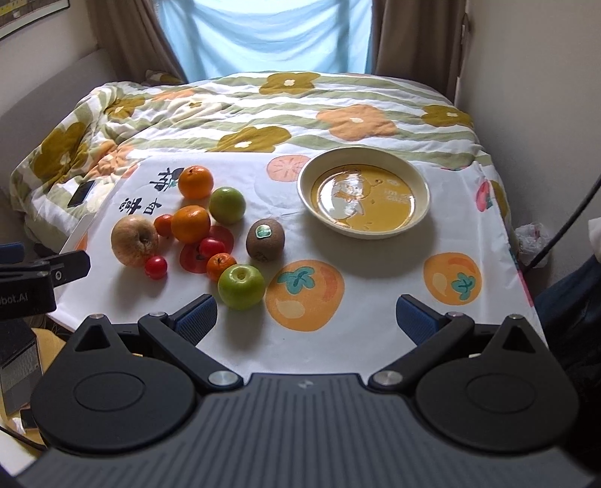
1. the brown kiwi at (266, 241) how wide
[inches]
Around 1.9 inches across.
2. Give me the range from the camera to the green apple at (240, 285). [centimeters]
About 28.8 centimeters.
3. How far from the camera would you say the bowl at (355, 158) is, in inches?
About 18.5 inches from the camera.
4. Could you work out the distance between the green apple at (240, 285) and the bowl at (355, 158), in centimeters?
They're about 30.2 centimeters apart.
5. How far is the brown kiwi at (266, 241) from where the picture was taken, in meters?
That's 0.337 meters.
